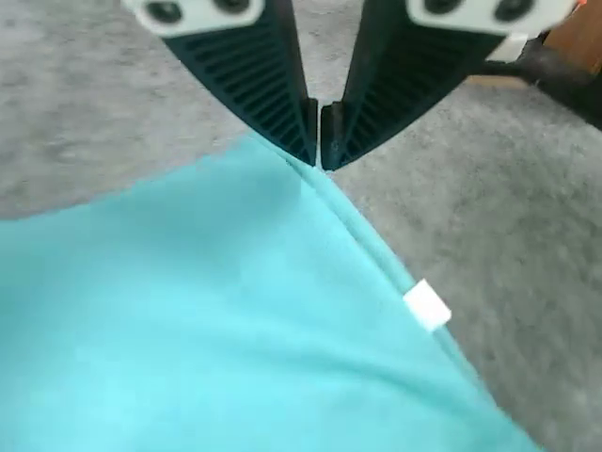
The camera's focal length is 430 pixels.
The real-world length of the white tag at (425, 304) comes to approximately 0.7in.
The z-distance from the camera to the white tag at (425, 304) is 6.3in.
